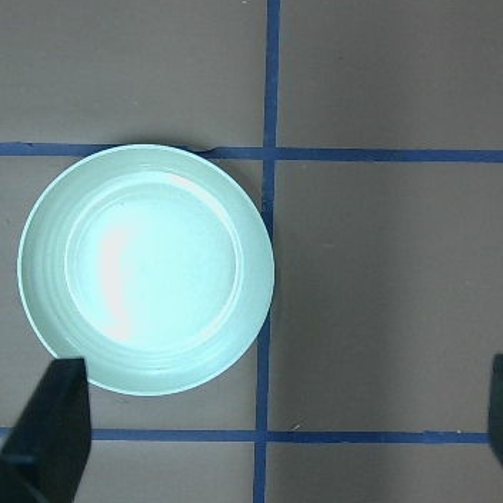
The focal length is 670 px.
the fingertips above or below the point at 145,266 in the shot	below
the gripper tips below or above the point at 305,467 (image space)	above
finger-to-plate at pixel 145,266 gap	382 millimetres
